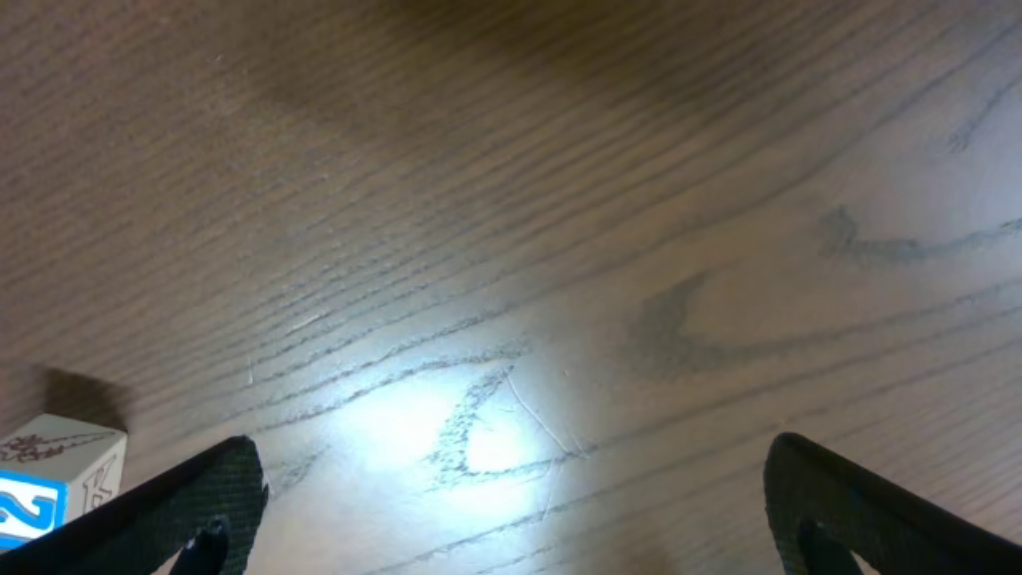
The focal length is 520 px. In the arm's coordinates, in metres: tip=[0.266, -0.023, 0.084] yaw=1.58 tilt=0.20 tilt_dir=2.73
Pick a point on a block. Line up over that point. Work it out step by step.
Block: pixel (61, 454)
Spot straight below the gripper: (485, 317)
Offset right in the picture ≈ -0.142 m
Offset up in the picture ≈ -0.039 m
Picture right, in the arm's axes = (cos(yaw), sin(yaw)) = (cos(1.58), sin(1.58)) = (-0.009, 1.000)
Picture up, in the arm's axes = (-sin(yaw), cos(yaw)) = (-1.000, -0.009)
Move = offset right × picture right + offset up × picture up = -0.142 × (-0.009, 1.000) + (-0.039) × (-1.000, -0.009) = (0.040, -0.142) m
Target = tip + move = (0.266, -0.023) + (0.040, -0.142) = (0.306, -0.165) m
Length of the move = √(0.040² + (-0.142)²) = 0.148 m
Lined up to begin with (within 0.02 m)? 0.148 ≥ 0.02, so no
